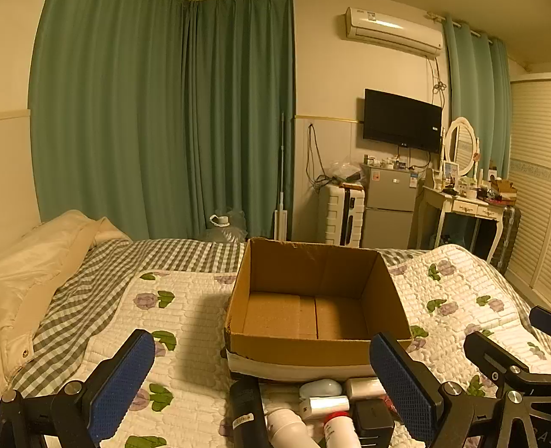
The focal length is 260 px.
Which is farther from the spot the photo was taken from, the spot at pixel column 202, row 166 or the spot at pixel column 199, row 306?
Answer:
The spot at pixel column 202, row 166
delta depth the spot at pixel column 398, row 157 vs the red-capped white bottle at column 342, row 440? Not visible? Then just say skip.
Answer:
1847 mm
